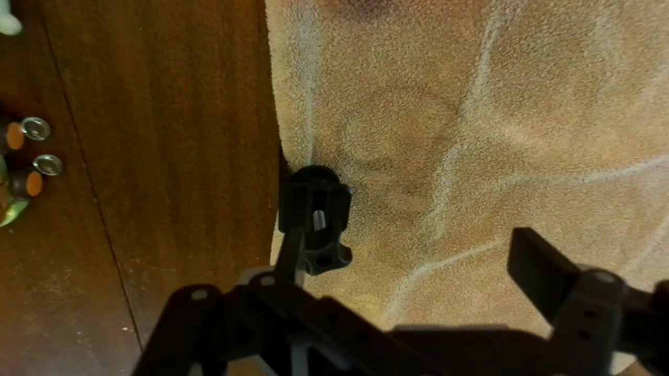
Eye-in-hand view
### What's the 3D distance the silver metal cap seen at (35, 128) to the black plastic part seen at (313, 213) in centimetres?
22.5 cm

